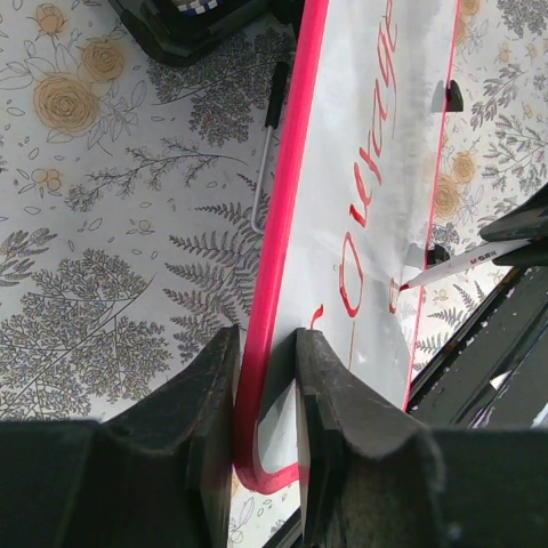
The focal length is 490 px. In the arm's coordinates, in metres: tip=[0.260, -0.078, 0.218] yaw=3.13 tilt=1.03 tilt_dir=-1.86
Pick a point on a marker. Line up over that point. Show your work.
Marker: at (490, 250)
Spot straight below the gripper: (272, 341)
Offset right in the picture ≈ 0.164 m
Offset up in the picture ≈ 0.048 m
Picture right, in the arm's axes = (cos(yaw), sin(yaw)) = (cos(3.13), sin(3.13)) = (-1.000, 0.012)
Picture up, in the arm's axes = (-sin(yaw), cos(yaw)) = (-0.012, -1.000)
Move = offset right × picture right + offset up × picture up = 0.164 × (-1.000, 0.012) + 0.048 × (-0.012, -1.000) = (-0.165, -0.046) m
Goal = tip + move = (0.260, -0.078) + (-0.165, -0.046) = (0.095, -0.124) m
Length of the move = √((-0.165)² + (-0.046)²) = 0.171 m
Lined up before the move (within 0.02 m)? 0.171 ≥ 0.02, so no
